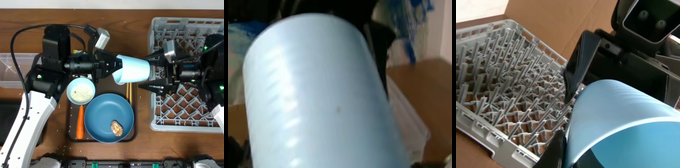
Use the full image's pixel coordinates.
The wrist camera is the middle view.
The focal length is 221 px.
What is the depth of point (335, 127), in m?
0.075
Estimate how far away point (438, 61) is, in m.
0.932
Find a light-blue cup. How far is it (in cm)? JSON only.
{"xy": [323, 116], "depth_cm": 7.7}
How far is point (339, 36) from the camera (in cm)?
9.9
